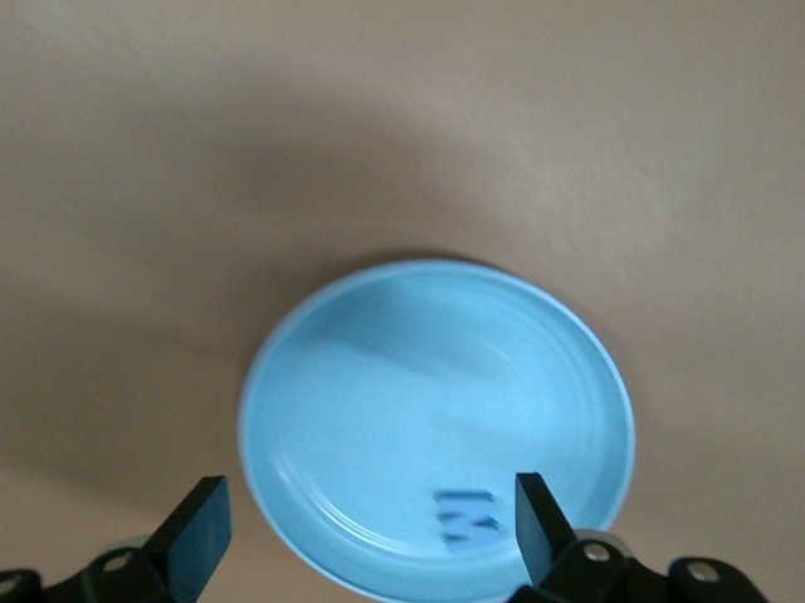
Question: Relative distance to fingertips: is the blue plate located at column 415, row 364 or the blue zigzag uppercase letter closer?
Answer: the blue plate

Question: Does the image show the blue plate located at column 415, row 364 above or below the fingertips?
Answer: above

